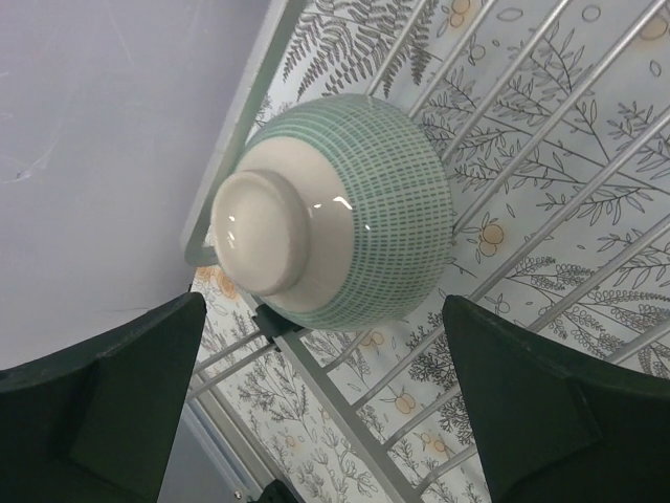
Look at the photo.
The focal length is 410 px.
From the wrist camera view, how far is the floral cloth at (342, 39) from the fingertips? 16.7 cm
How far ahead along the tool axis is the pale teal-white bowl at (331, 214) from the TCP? 2.3 cm
